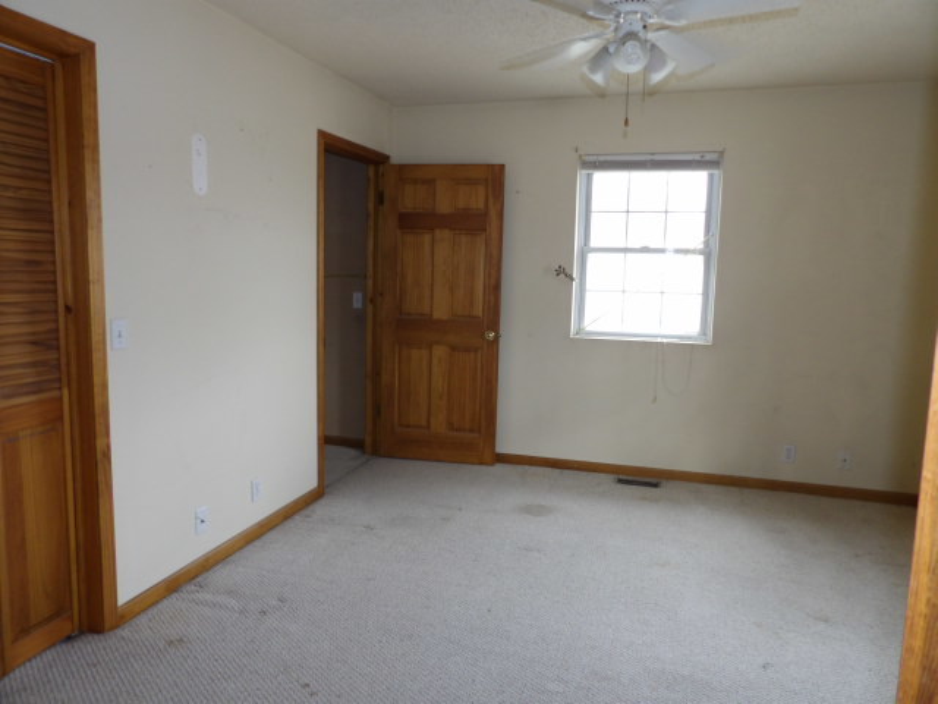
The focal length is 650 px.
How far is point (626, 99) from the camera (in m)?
2.261
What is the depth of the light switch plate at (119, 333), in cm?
238.6
